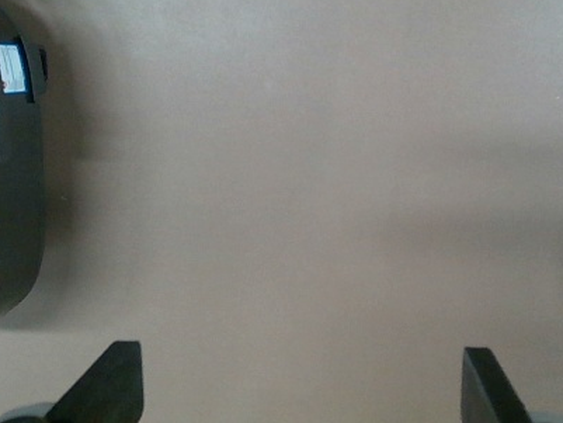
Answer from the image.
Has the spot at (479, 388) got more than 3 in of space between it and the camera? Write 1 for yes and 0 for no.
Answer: 1
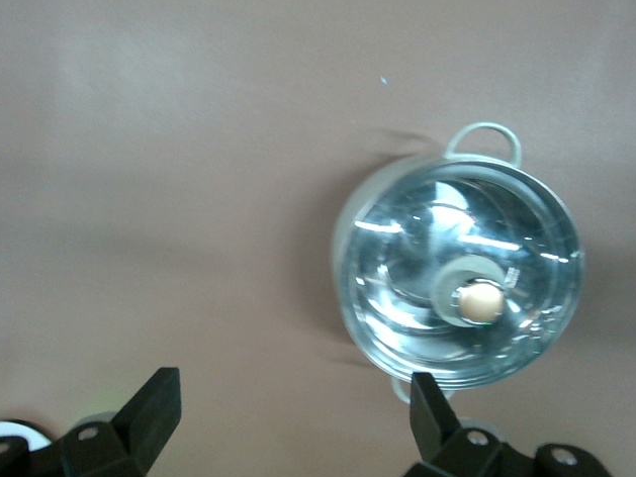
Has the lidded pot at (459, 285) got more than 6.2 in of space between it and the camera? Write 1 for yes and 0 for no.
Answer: 1
